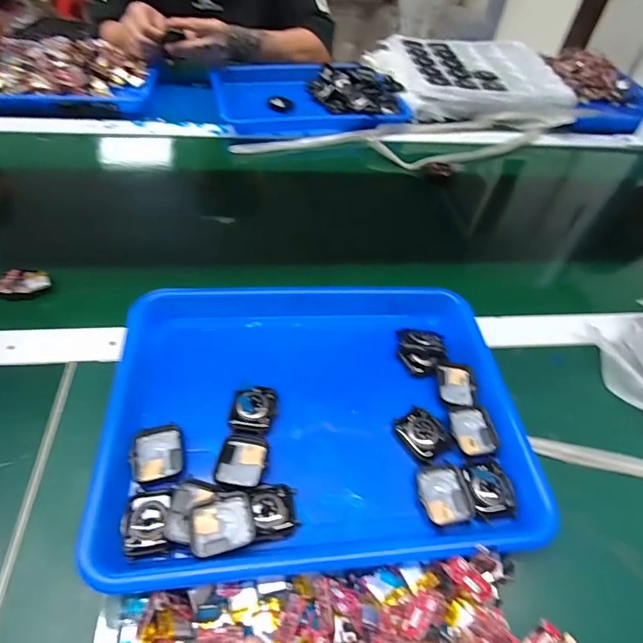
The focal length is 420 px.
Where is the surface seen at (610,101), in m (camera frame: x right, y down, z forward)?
(0.584, -0.444, 0.850)

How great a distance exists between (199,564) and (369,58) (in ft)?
3.05

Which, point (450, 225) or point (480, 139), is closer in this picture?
point (480, 139)

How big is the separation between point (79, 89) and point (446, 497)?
817mm

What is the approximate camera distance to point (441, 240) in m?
1.74

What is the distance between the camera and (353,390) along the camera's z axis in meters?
0.38

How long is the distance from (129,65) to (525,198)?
136.2 centimetres

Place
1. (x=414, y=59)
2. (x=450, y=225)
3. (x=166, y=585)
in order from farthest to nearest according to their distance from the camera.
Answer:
(x=450, y=225) → (x=414, y=59) → (x=166, y=585)

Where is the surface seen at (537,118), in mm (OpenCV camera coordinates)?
(388, -365, 758)

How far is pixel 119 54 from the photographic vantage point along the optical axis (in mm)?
776

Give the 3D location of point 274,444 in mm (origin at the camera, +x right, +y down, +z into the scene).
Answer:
(-37, 98, 335)

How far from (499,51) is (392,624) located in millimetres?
1027

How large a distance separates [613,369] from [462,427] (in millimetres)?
187

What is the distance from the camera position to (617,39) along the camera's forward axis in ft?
4.30

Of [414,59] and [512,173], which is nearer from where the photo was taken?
[414,59]

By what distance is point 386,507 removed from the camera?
0.32 m

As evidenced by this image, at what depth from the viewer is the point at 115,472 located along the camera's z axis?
0.993 ft

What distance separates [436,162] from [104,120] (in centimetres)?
53.4

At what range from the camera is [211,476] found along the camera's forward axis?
309 mm

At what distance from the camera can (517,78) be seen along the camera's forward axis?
778 mm

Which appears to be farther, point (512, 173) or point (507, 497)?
point (512, 173)

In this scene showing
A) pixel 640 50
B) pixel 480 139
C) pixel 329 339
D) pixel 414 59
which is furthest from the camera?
pixel 640 50

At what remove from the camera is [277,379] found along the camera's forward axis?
38.3 centimetres
